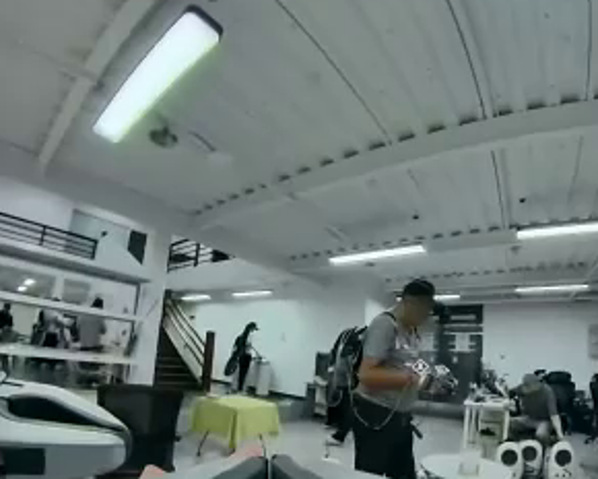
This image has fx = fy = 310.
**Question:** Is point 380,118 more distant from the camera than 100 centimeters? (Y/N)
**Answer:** Y

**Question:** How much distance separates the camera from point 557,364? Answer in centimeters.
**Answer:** 490.6

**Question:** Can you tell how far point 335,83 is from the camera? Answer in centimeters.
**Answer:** 213.8

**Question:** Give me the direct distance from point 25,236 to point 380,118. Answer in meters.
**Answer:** 9.240

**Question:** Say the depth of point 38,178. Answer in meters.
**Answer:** 2.802

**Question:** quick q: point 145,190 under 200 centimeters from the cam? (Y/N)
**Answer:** N

